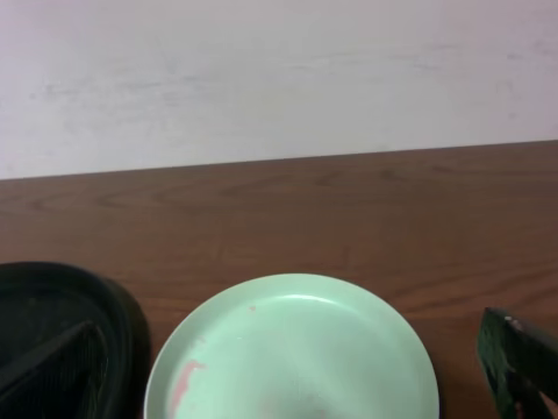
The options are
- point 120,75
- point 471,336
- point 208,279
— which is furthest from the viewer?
point 120,75

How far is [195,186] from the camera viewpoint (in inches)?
22.36

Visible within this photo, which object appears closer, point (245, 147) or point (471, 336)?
point (471, 336)

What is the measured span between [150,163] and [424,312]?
1.636ft

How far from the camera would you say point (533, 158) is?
53.2 cm

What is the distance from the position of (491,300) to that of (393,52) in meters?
0.367

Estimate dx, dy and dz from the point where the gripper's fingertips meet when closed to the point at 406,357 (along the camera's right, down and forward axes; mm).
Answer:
(89, 69, 168)

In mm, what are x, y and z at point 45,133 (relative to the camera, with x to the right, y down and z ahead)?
(-388, -127, 624)

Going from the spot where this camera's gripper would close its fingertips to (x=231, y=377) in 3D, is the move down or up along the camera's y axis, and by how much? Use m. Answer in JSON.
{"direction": "down", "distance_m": 0.087}

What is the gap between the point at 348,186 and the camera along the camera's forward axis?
0.518 meters

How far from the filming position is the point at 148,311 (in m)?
0.352

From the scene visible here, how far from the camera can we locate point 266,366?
0.279 meters

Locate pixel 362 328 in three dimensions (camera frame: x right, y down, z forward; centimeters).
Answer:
(6.5, 9.3, 29.4)

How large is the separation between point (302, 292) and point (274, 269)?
0.070m

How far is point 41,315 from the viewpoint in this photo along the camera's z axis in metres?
0.355

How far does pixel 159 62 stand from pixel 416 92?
1.255 feet

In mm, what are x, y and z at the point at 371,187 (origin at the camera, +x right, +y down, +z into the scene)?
(125, -29, 508)

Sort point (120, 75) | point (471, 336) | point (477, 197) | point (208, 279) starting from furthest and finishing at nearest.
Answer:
1. point (120, 75)
2. point (477, 197)
3. point (208, 279)
4. point (471, 336)

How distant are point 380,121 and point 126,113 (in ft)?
1.314

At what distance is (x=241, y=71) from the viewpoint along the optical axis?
0.555m

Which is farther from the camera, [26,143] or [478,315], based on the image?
[26,143]

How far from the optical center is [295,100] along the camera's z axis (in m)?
0.572

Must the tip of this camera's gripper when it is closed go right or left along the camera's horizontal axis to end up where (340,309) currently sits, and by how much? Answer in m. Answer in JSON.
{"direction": "right", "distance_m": 0.050}

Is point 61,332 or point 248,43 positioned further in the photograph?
point 248,43

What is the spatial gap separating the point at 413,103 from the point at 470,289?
328mm

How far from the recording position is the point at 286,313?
0.314m

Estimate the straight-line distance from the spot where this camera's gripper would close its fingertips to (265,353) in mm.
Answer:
208
